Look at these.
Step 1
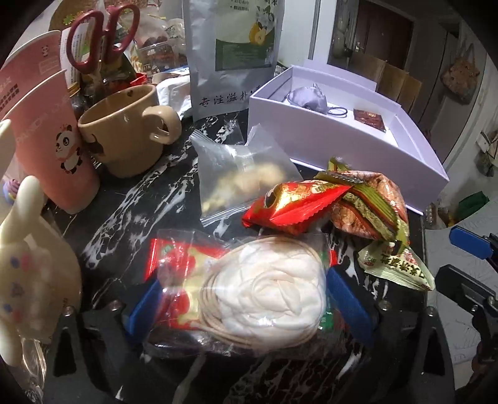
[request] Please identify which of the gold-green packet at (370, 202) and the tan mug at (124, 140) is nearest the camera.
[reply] the gold-green packet
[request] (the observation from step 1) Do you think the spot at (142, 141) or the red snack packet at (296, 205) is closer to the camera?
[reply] the red snack packet at (296, 205)
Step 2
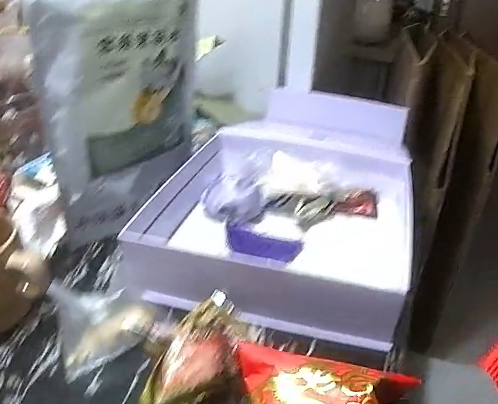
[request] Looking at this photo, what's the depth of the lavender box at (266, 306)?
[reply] approximately 316 millimeters
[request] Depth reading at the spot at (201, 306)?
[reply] approximately 305 millimeters
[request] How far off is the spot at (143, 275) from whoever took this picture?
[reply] approximately 340 millimeters
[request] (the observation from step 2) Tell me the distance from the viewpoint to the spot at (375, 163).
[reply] approximately 464 millimeters
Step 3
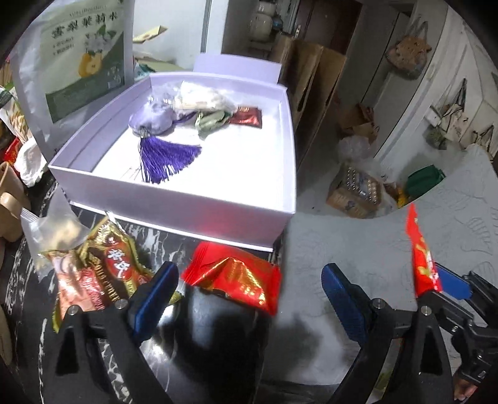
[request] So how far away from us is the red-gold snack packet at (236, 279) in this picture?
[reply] approximately 115 millimeters
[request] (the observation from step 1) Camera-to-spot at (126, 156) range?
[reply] approximately 144 millimeters
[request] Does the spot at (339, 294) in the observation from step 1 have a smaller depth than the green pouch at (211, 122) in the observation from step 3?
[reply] yes
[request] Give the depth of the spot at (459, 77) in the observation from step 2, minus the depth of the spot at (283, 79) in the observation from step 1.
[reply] 404 millimeters
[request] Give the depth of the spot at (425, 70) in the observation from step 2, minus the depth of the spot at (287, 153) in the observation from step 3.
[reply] 446 millimeters
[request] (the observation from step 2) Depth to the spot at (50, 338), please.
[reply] approximately 315 millimeters
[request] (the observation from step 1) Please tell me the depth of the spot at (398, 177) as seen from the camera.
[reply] approximately 142 millimeters
